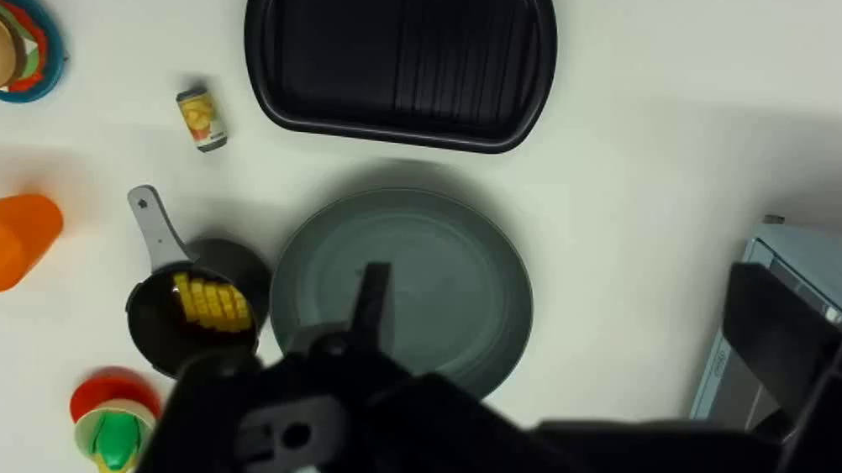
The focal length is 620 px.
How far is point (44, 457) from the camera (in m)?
0.70
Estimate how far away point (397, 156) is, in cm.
56.7
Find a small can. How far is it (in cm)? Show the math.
Pixel: (194, 100)
Edge pixels: (189, 89), (215, 148)
Size in the image = sqrt((215 - 189)^2 + (148 - 89)^2) = 64 px
True size: about 5.4 cm
Depth = focal length * true size / size in the image = 620 * 5.4 / 64 = 52.3 cm
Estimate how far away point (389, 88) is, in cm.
54.2
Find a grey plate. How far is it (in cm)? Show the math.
Pixel: (459, 318)
Edge pixels: (283, 253), (532, 312)
Size in the image = sqrt((532 - 283)^2 + (312 - 253)^2) = 256 px
True size: about 23.7 cm
Depth = focal length * true size / size in the image = 620 * 23.7 / 256 = 57.4 cm
